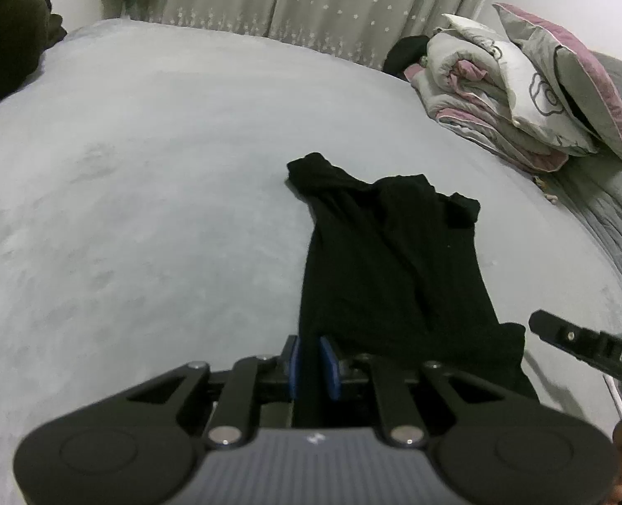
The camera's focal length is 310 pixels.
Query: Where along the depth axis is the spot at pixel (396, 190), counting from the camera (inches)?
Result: It's about 10.8 inches away.
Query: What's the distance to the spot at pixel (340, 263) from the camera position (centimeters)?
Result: It's 21.0 centimeters away.
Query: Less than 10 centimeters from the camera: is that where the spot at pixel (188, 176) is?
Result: No.
